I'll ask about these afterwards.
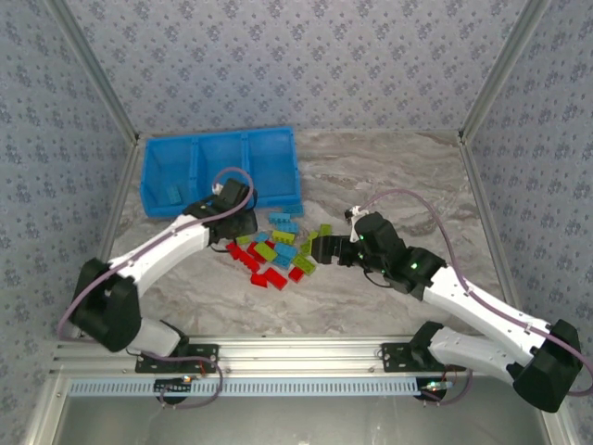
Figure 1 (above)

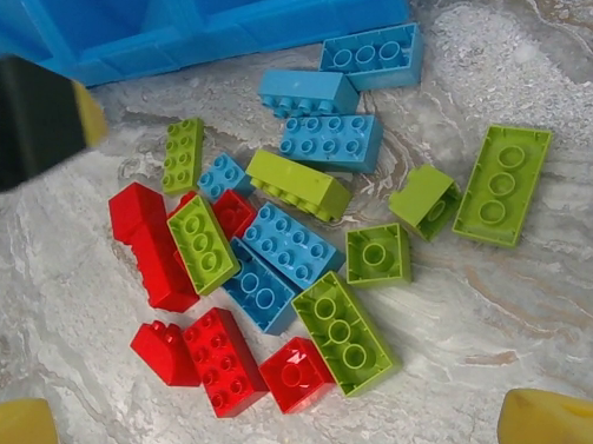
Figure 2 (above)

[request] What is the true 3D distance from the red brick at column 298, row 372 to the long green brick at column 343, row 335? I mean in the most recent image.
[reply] Approximately 1.3 inches.
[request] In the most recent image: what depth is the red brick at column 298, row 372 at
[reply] Its depth is about 10.2 inches.
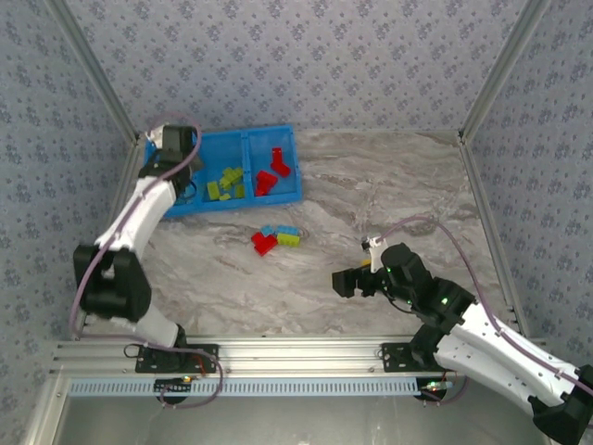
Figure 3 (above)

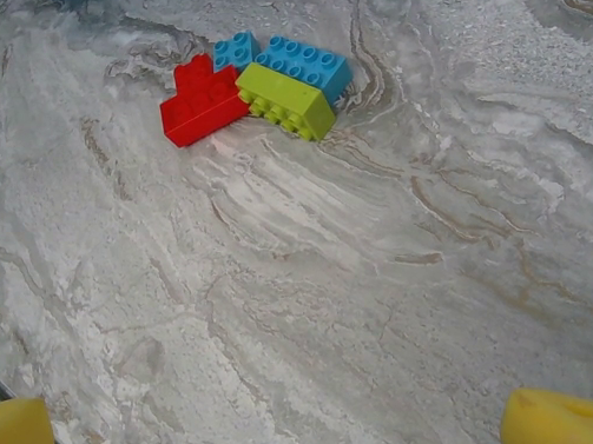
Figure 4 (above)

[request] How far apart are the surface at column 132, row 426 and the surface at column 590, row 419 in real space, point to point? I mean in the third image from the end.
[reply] approx 12.8 inches
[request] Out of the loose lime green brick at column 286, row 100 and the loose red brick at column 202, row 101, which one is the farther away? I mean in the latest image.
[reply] The loose red brick, I'd say.
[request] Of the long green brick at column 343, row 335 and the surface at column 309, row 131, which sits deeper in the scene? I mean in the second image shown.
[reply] The farther one is the surface at column 309, row 131.
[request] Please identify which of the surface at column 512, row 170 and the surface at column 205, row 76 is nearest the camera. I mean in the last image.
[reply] Should be the surface at column 512, row 170.
